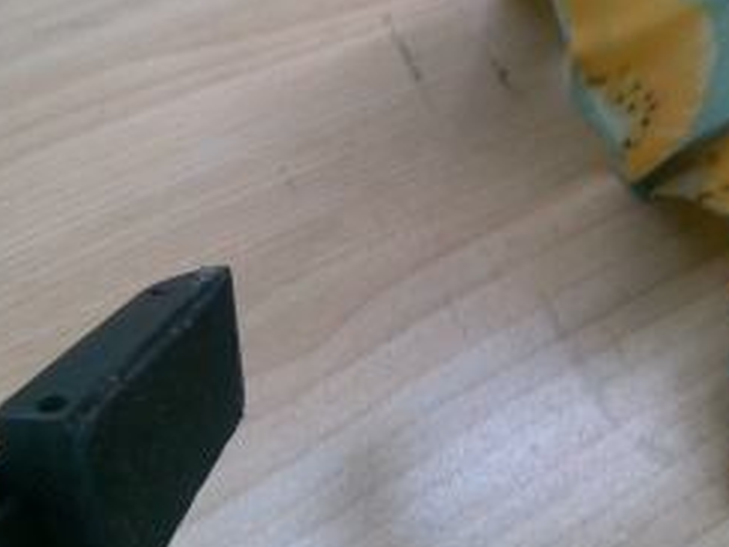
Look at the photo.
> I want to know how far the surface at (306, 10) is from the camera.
20.0 cm
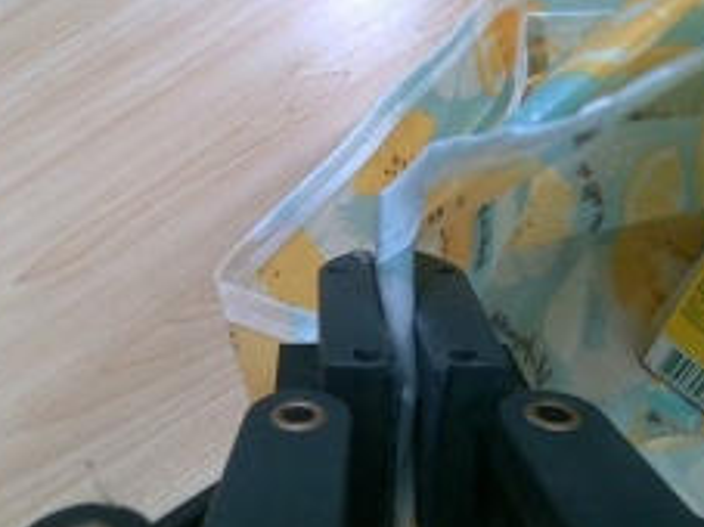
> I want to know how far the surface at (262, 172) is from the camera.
26.3 cm
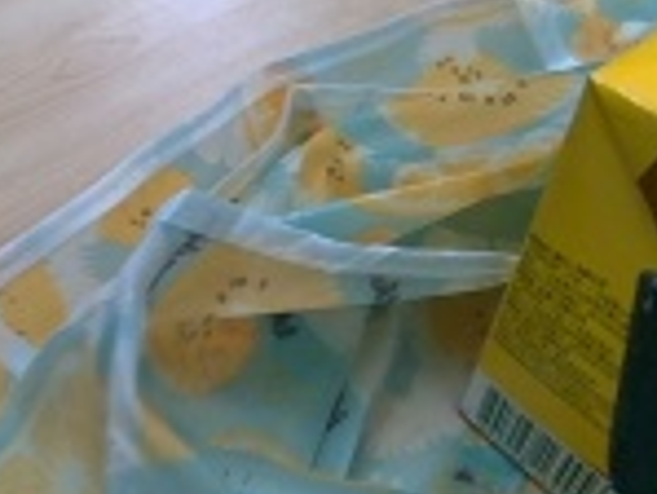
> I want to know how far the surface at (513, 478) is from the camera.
23.1 cm
